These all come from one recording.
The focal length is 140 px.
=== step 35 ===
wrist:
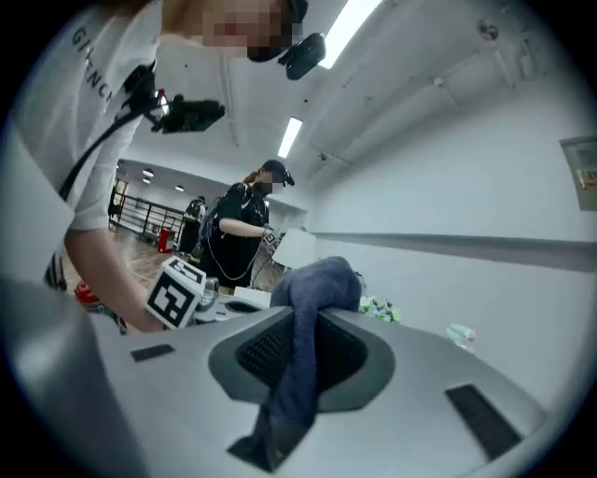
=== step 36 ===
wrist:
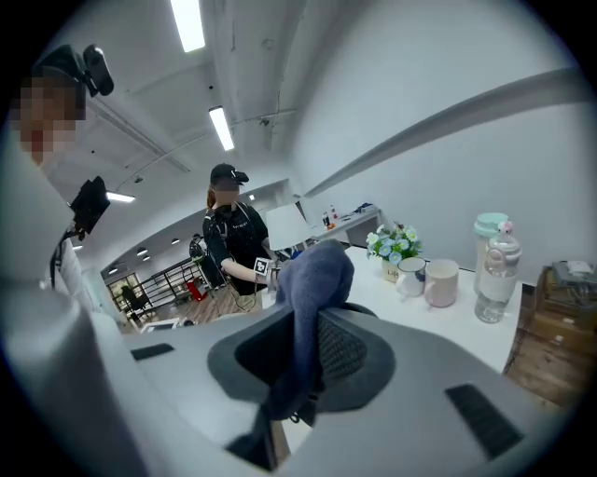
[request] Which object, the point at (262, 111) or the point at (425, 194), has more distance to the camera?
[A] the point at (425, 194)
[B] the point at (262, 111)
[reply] [B]
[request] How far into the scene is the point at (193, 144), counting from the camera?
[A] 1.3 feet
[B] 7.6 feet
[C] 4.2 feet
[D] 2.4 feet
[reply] [B]
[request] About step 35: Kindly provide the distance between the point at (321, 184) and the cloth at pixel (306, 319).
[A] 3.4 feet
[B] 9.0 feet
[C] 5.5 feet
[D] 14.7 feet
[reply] [D]
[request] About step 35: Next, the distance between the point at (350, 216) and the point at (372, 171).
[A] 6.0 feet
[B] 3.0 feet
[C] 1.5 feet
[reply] [B]
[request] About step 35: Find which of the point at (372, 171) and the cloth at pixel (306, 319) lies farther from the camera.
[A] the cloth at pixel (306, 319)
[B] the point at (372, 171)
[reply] [B]
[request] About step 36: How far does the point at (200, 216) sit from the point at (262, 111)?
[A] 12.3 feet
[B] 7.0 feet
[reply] [A]
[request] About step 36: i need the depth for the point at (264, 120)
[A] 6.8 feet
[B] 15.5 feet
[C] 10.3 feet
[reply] [A]
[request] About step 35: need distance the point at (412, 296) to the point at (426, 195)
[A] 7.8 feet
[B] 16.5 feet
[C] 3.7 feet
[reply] [C]
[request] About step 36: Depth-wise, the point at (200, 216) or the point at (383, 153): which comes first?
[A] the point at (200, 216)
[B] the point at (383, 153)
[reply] [B]
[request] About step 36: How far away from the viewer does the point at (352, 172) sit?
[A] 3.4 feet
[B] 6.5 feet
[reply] [B]
